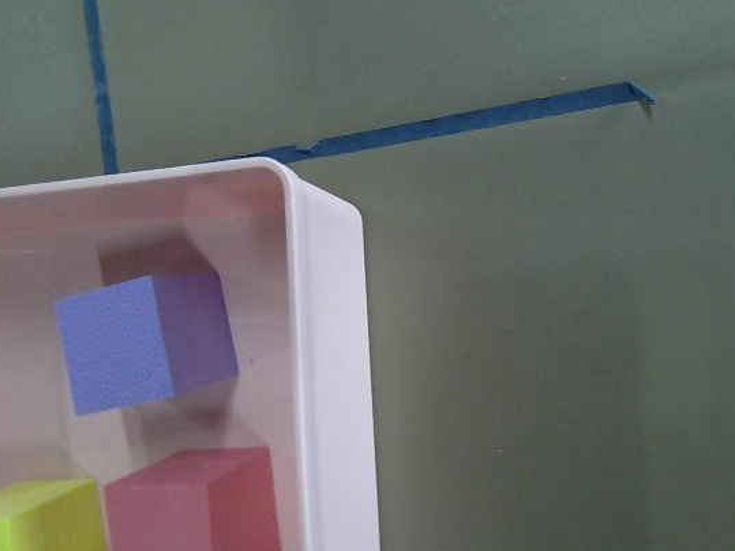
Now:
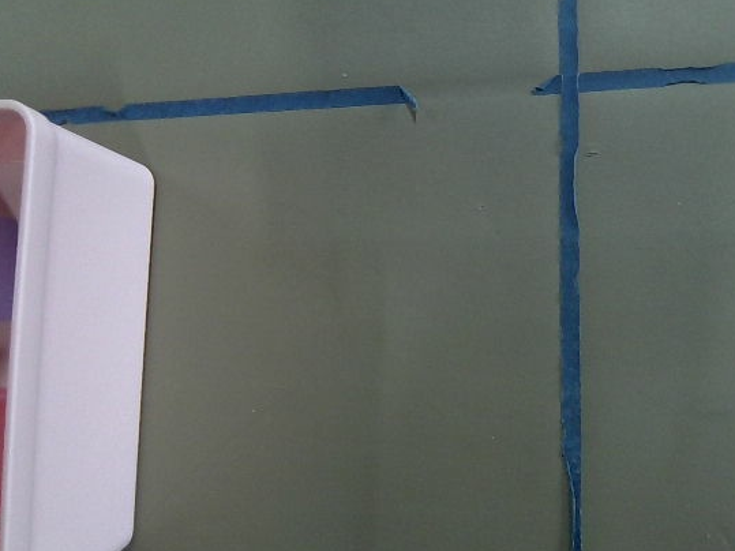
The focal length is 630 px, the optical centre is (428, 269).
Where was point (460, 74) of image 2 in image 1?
[698, 60]
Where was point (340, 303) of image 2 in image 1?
[584, 328]
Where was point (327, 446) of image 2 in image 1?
[588, 483]
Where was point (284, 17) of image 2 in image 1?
[484, 23]
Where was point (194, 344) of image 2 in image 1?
[425, 385]
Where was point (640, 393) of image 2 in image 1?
out of view
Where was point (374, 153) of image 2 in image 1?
[606, 160]
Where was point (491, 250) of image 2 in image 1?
out of view
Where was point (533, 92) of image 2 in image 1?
out of view
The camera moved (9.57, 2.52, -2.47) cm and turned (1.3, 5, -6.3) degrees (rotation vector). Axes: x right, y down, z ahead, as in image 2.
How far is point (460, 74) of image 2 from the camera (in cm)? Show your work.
Match in image 1: (698, 60)
Lens distortion: small
With the camera's turn undone = (698, 60) rotated by (-1.3, -5, 6.3) degrees = (653, 109)
Shift in x = 653 − 460 = 193 px
Pixels from centre = 653 − 428 = 225 px
Depth = (focal length × move right − pixels from centre × move ahead) ÷ shift = (630 × 9.57 − 225 × (-2.47)) ÷ 193 = (6029.1 − (-555.75)) ÷ 193 = 6584.85 ÷ 193 = 34.1 cm
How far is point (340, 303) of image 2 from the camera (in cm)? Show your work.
Match in image 1: (584, 328)
Lens distortion: small
With the camera's turn undone = (584, 328) rotated by (-1.3, -5, 6.3) degrees = (519, 355)
Shift in x = 519 − 340 = 179 px
Pixels from centre = 519 − 428 = 91 px
Depth = (focal length × move right − pixels from centre × move ahead) ÷ shift = (630 × 9.57 − 91 × (-2.47)) ÷ 179 = (6029.1 − (-224.77)) ÷ 179 = 6253.87 ÷ 179 = 34.9 cm
